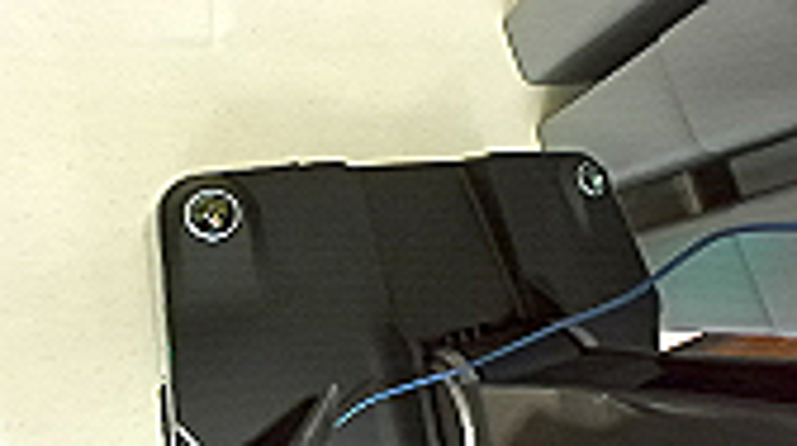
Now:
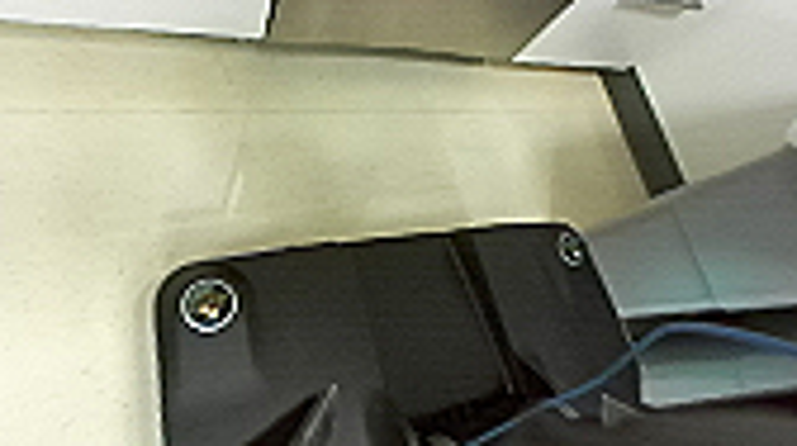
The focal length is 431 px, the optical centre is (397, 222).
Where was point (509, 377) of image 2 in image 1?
[519, 301]
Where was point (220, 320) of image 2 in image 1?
[224, 229]
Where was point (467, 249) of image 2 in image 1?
[480, 177]
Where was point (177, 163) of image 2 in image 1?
[188, 93]
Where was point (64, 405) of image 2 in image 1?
[86, 322]
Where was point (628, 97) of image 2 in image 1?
hidden
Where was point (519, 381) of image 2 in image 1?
[528, 306]
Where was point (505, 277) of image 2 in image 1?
[518, 204]
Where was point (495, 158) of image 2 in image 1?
[517, 96]
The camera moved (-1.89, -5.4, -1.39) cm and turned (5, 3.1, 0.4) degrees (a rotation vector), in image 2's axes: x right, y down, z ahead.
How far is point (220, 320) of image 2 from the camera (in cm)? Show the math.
Same point in image 1: (224, 229)
Lens distortion: small
Corrected for the turn = (224, 229) rotated by (-5, -3.1, -0.4) degrees = (195, 269)
Parallax in y = 269 − 320 = -51 px
Pixels from centre = 269 − 222 = 47 px
Depth = (focal length × move down − pixels from centre × move ahead) / parallax = (431 × (-5.4) − 47 × (-1.39)) / (-51) = (-2327.4 − (-65.33)) / (-51) = -2262.07 / (-51) = 44.4 cm
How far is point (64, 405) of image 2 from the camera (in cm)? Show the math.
Same point in image 1: (86, 322)
Lens distortion: small
Corrected for the turn = (86, 322) rotated by (-5, -3.1, -0.4) degrees = (41, 370)
Parallax in y = 370 − 405 = -35 px
Pixels from centre = 370 − 222 = 148 px
Depth = (focal length × move down − pixels from centre × move ahead) / parallax = (431 × (-5.4) − 148 × (-1.39)) / (-35) = (-2327.4 − (-205.72)) / (-35) = -2121.68 / (-35) = 60.6 cm
